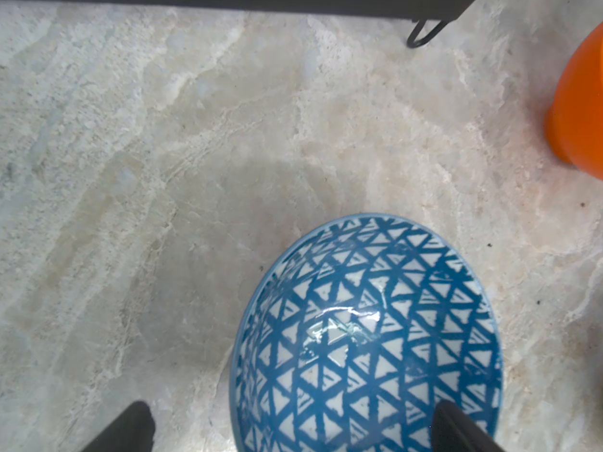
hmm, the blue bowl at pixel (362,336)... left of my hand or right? Easy: right.
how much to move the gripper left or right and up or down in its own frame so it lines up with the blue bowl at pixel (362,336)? The gripper should go 38 millimetres to the right and 34 millimetres down.
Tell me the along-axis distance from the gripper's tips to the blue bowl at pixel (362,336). About 67 millimetres.
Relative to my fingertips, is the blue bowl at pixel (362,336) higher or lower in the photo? The blue bowl at pixel (362,336) is higher in the photo.
